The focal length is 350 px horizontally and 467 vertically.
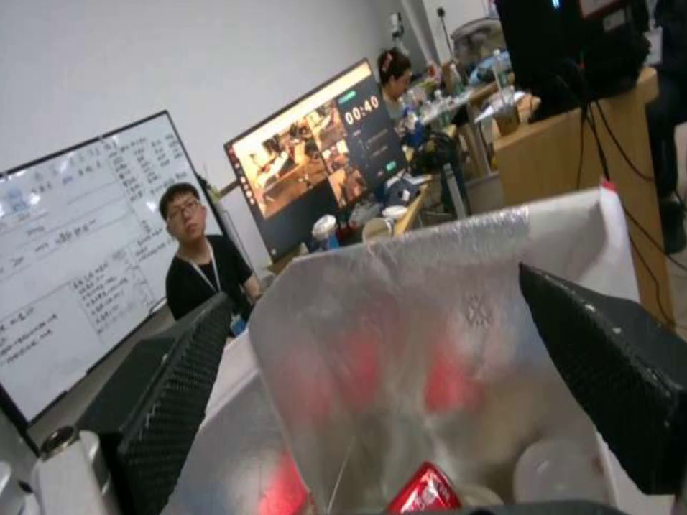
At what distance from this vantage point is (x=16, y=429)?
1668 mm

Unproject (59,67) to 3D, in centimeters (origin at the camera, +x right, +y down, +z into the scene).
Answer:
(-173.5, -86.9, 210.7)

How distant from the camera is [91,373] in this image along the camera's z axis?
2075mm

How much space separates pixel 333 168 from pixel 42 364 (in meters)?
1.72

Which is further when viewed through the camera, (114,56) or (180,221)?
(114,56)

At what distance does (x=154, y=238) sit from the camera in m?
2.34

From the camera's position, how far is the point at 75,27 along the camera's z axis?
2206 millimetres

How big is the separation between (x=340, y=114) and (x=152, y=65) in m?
1.97

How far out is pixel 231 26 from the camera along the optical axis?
3.14 metres

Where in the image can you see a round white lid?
(556, 470)

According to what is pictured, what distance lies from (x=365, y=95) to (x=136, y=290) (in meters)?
1.76

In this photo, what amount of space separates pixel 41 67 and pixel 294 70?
85.26 inches

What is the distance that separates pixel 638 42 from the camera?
41.27 inches

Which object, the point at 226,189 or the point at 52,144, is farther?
the point at 226,189

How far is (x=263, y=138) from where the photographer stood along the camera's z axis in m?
1.26

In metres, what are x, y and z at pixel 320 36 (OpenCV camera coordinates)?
(-0.272, -1.945, 4.086)

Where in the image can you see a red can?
(425, 490)

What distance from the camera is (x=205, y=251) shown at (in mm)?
1794

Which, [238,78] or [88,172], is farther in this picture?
[238,78]
